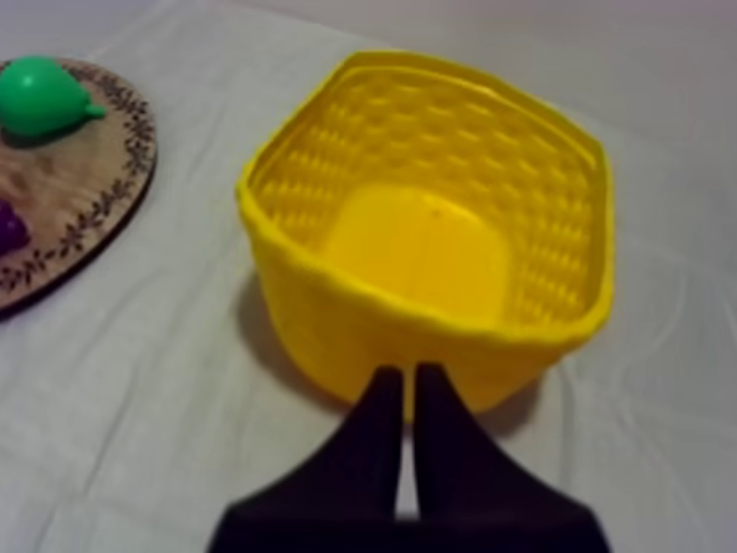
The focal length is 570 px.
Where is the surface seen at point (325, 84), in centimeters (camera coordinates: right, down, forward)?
(-2.6, -11.0, 31.6)

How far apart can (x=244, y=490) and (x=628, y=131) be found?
0.557 metres

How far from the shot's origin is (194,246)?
0.353 meters

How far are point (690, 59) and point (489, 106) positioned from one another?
0.329m

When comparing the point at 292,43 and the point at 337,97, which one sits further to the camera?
the point at 292,43

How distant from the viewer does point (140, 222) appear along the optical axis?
35.6 centimetres

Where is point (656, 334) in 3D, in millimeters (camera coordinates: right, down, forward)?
(215, 44, 389)

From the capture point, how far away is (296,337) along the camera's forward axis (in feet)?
0.863

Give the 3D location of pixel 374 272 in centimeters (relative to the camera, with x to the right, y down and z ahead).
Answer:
(0.4, -0.2, 36.3)

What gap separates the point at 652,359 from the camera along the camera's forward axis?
371 mm

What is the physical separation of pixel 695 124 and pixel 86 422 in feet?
2.134

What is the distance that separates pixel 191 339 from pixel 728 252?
1.618 feet

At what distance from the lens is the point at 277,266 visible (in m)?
0.230

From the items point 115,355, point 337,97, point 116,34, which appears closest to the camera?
point 115,355

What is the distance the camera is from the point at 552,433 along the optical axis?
314 millimetres

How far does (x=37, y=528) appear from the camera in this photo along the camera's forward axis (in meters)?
0.217

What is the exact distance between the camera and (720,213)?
53.3cm

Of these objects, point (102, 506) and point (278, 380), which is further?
point (278, 380)

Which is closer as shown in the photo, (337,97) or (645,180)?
(337,97)

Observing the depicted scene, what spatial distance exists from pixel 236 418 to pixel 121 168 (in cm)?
20.3

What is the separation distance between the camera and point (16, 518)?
0.217m

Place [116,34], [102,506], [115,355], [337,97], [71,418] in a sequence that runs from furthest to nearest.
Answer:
[116,34] > [337,97] > [115,355] > [71,418] > [102,506]

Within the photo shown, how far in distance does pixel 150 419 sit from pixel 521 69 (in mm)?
514
